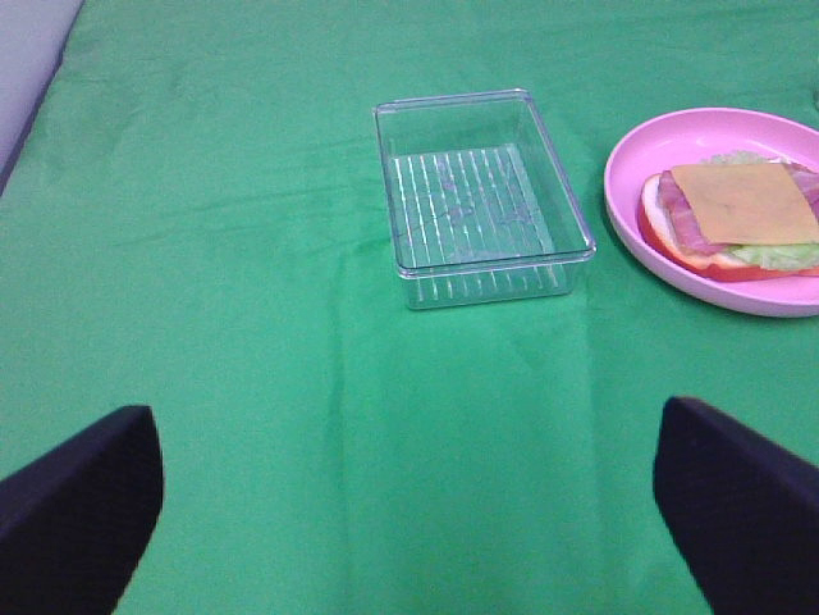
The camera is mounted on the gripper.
In this image, the depth of the bread slice is roughly 43.9 centimeters.
The left/right gap between the gripper fingers and the bread slice measures 22.3 centimeters right.
